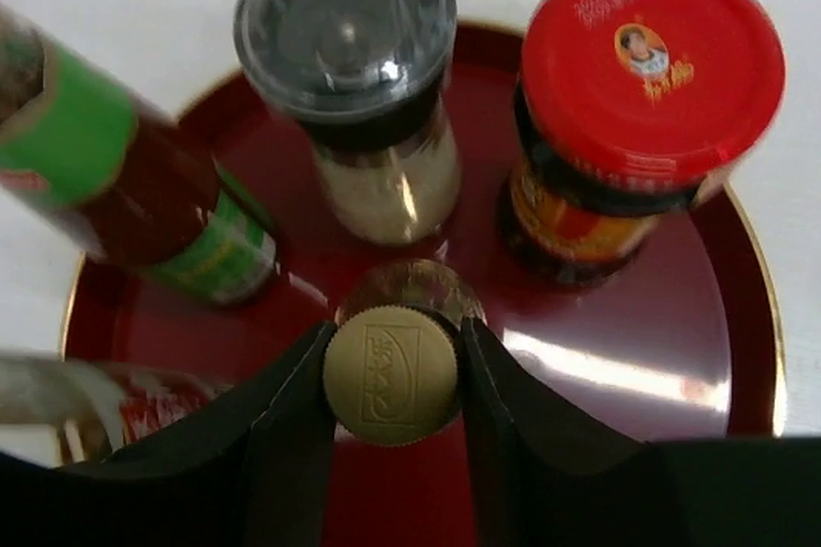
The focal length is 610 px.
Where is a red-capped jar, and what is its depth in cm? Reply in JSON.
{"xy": [652, 70], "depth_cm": 15.1}
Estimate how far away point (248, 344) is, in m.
0.278
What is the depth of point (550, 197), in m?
0.190
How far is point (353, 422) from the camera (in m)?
0.118
